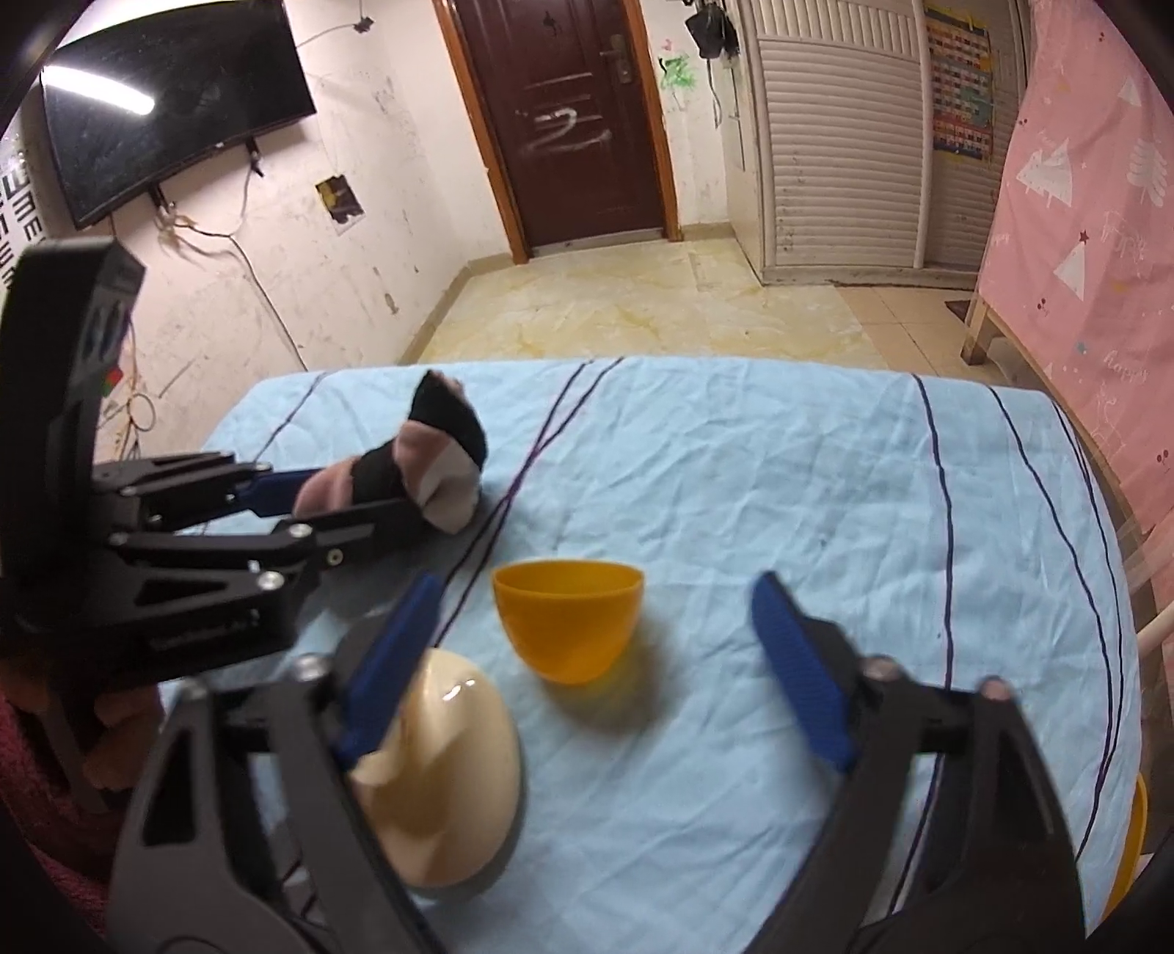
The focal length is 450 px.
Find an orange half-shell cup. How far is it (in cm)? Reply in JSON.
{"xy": [567, 621], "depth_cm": 10.4}
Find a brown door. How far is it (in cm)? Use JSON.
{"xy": [573, 118], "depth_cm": 170.7}
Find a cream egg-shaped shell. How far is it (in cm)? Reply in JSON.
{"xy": [441, 778], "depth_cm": 9.4}
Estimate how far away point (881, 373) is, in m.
0.173
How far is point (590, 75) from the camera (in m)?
1.528
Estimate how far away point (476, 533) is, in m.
0.167
